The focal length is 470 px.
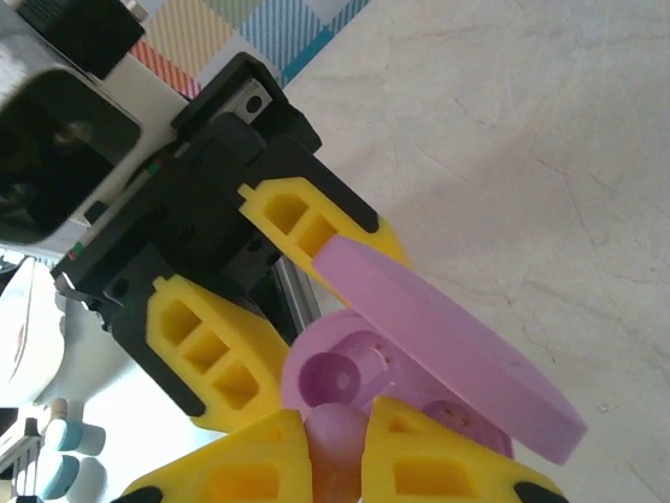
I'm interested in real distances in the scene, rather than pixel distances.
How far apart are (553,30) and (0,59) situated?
43.2cm

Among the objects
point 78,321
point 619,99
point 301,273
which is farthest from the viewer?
point 78,321

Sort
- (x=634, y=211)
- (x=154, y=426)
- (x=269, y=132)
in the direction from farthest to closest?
(x=154, y=426) → (x=634, y=211) → (x=269, y=132)

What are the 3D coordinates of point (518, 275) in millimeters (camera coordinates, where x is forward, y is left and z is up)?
(344, -133, -17)

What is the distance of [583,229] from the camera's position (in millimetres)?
327

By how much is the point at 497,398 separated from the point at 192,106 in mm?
123

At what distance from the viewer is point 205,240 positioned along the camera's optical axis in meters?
0.158

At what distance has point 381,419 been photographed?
0.083 metres

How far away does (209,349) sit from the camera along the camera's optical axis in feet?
0.421

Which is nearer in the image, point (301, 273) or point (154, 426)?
point (301, 273)

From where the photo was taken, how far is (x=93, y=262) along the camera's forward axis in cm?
13.9

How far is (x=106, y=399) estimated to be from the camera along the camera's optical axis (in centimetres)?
62.9

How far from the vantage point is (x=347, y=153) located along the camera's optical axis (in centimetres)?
50.7

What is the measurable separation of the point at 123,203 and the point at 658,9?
1.324 feet

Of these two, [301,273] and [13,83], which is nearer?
[13,83]

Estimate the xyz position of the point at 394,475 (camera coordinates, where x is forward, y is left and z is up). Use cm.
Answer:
(6.8, -0.9, -3.2)

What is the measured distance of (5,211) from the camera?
0.094 meters

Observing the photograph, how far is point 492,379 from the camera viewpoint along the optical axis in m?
0.073

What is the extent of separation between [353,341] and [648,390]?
242mm

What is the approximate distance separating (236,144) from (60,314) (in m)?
0.794

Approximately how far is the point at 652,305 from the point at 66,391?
0.758 metres

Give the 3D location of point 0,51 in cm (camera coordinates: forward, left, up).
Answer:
(7.9, 5.7, 3.4)
